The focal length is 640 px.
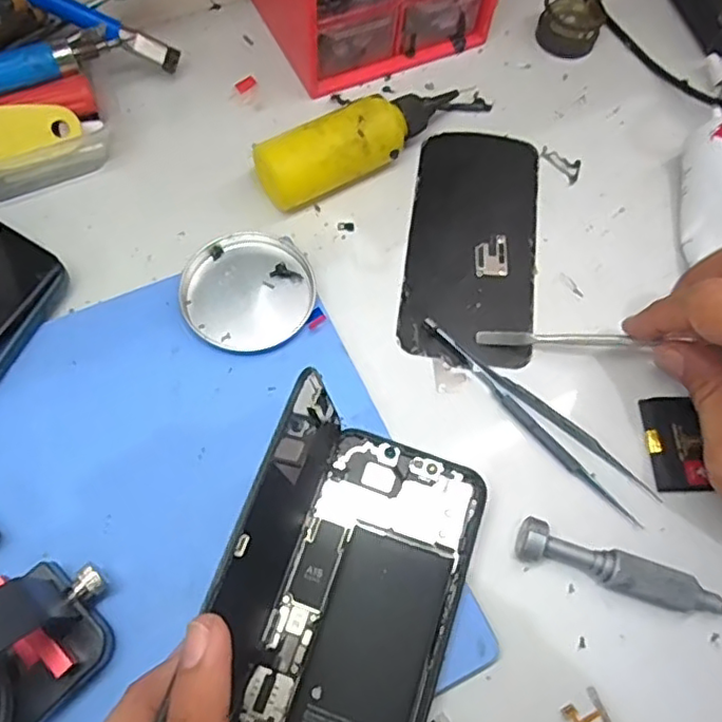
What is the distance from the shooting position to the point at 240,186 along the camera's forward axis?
357mm

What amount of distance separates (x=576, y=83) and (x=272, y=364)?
26.4 centimetres

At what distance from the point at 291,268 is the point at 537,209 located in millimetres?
144

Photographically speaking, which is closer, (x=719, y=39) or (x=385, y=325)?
(x=385, y=325)

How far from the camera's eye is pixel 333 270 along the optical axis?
0.333 metres

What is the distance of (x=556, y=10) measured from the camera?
1.352 feet

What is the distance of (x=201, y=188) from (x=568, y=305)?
21.0 cm

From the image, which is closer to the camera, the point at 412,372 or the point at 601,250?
the point at 412,372

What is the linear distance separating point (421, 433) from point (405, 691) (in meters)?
0.111

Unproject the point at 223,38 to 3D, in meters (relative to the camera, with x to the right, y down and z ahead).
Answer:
(-0.087, -0.203, 0.401)

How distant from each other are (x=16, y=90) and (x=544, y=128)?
29.0cm

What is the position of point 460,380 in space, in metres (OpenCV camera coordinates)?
(0.049, 0.010, 0.312)

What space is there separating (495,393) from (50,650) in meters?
0.210

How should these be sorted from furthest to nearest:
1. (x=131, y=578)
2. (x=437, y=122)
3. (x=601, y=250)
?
(x=437, y=122) > (x=601, y=250) > (x=131, y=578)

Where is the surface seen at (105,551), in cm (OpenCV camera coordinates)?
(-10.6, 7.9, 26.4)

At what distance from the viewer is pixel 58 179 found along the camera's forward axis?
0.346m

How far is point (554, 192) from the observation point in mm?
362

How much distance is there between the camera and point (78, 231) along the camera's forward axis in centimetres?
33.7

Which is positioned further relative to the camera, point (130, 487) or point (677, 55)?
point (677, 55)

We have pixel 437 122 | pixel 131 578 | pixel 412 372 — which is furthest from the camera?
pixel 437 122

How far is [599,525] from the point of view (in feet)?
0.931

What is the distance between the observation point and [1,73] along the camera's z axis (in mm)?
318

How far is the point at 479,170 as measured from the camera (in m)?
0.363
